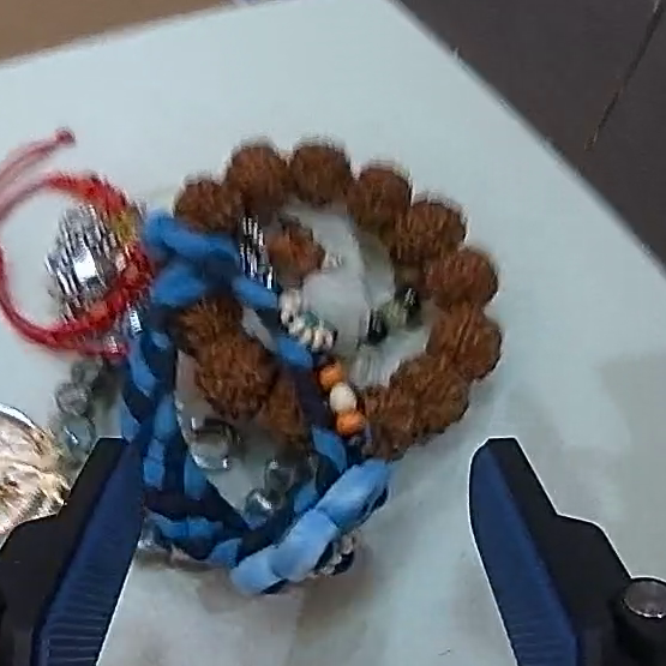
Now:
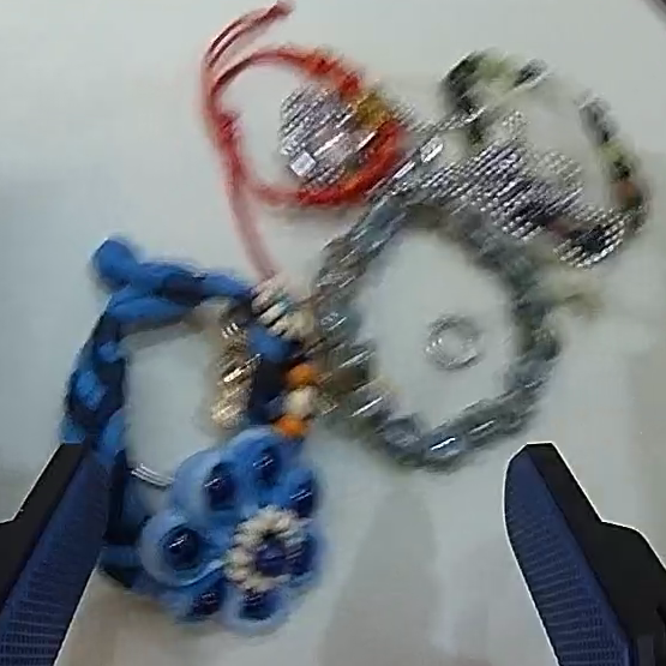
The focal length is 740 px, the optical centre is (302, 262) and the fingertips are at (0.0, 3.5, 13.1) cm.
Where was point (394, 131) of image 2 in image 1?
[141, 255]
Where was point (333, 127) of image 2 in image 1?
[93, 253]
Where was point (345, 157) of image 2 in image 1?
[100, 283]
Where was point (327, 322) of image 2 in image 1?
[71, 445]
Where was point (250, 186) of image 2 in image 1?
[14, 317]
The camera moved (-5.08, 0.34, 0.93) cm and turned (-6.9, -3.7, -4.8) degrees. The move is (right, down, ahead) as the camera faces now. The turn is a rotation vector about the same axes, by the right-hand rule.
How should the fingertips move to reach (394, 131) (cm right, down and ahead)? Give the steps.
In image 1: (141, 255)
Lens distortion: small
Corrected for the turn = (141, 255) rotated by (6.9, 3.7, 4.8) degrees = (194, 155)
Parallax in x = 194 - 394 = -200 px
Pixels from centre = 194 - 302 = -108 px
Depth = (focal length * move right - pixels from centre * move ahead) / parallax = (740 * (-5.08) - (-108) * 0.93) / (-200) = (-3759.2 - (-100.44)) / (-200) = -3658.76 / (-200) = 18.3 cm
Right of the camera = (x - centre x) * depth / focal length = (394 - 302) * 18.3 / 740 = 2.3 cm
Down from the camera = (y - centre y) * depth / focal length = (131 - 262) * 18.3 / 740 = -3.2 cm
Offset = (right, down, depth) - fingertips = (2.3, -3.2, 18.3) - (0.0, 3.5, 13.1) = (2.3, -6.7, 5.2) cm
Between the fingers? no
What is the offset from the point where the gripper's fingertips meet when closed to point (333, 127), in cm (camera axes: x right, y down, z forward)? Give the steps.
In image 1: (93, 253)
Lens distortion: small
Corrected for the turn = (93, 253) rotated by (6.9, 3.7, 4.8) degrees = (147, 149)
Parallax in x = 147 - 333 = -186 px
Pixels from centre = 147 - 302 = -155 px
Depth = (focal length * move right - pixels from centre * move ahead) / parallax = (740 * (-5.08) - (-155) * 0.93) / (-186) = (-3759.2 - (-144.15)) / (-186) = -3615.05 / (-186) = 19.4 cm
Right of the camera = (x - centre x) * depth / focal length = (333 - 302) * 19.4 / 740 = 0.8 cm
Down from the camera = (y - centre y) * depth / focal length = (127 - 262) * 19.4 / 740 = -3.5 cm
Offset = (right, down, depth) - fingertips = (0.8, -3.5, 19.4) - (0.0, 3.5, 13.1) = (0.8, -7.0, 6.3) cm
Between the fingers? no
